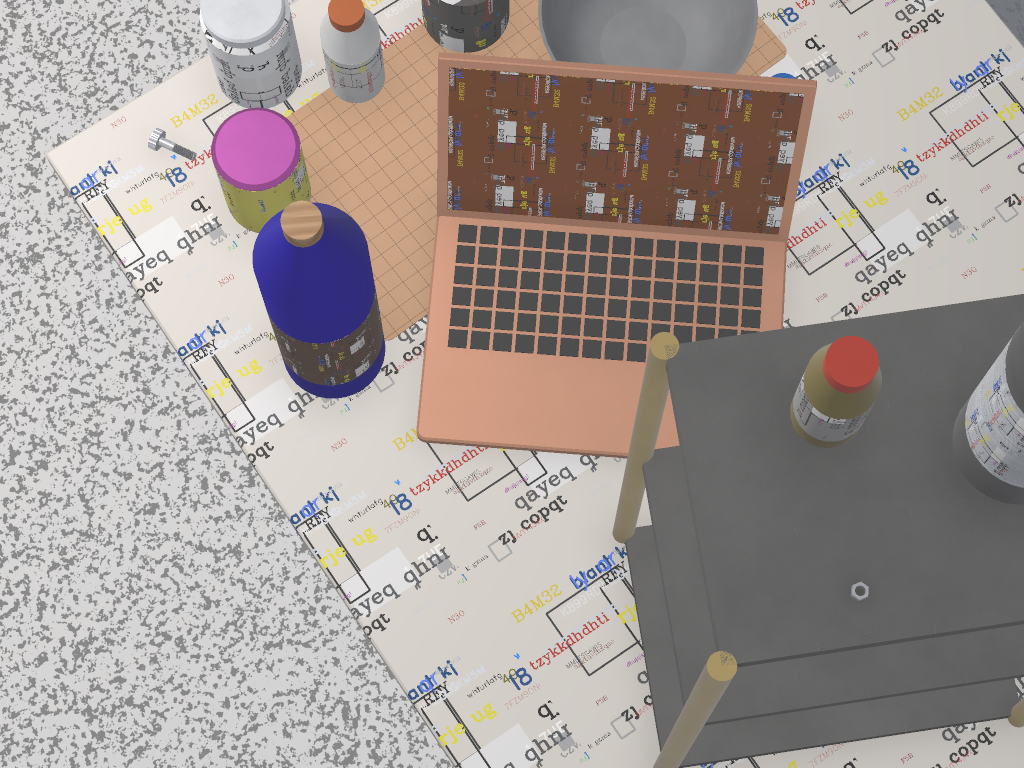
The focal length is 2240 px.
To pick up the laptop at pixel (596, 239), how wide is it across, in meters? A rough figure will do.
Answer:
0.3 m
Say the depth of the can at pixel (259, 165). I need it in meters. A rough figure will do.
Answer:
1.8 m
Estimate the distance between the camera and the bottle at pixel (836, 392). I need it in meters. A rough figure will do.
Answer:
1.3 m
